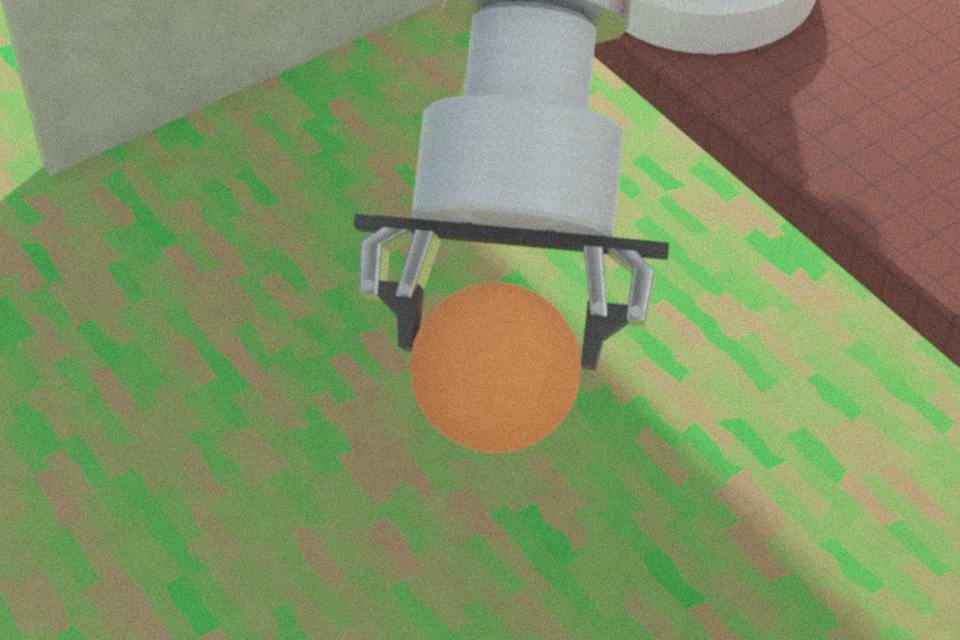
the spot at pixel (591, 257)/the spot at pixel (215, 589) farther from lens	the spot at pixel (215, 589)
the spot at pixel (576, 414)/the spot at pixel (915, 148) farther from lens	the spot at pixel (576, 414)
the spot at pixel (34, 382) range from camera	2.04 meters
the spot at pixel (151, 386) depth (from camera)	2.03 meters
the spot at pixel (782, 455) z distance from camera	1.97 meters
